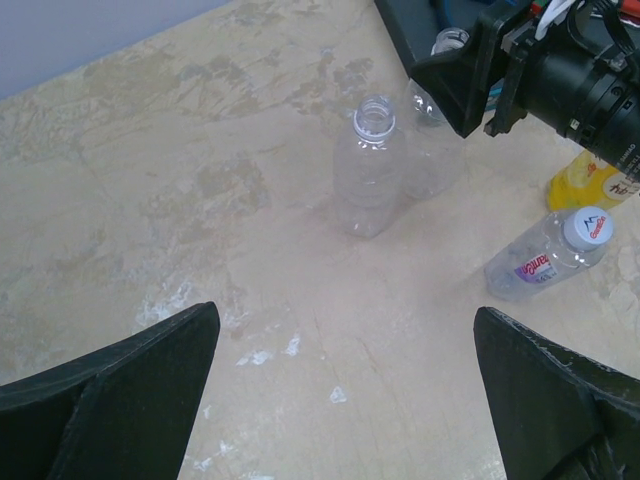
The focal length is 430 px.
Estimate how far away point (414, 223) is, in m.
0.512
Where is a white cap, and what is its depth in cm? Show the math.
Location: (589, 225)
Edge pixels: (570, 243), (607, 213)
Apparent size = sqrt((607 - 570)**2 + (243 - 213)**2) = 48 px
Physical size ~ 3.6 cm
Distance from the camera = focal length * physical size / apparent size = 430 * 3.6 / 48 = 32.2 cm
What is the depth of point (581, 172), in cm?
46.5
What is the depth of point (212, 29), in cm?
58.0
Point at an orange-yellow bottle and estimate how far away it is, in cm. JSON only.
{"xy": [589, 184], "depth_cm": 45.3}
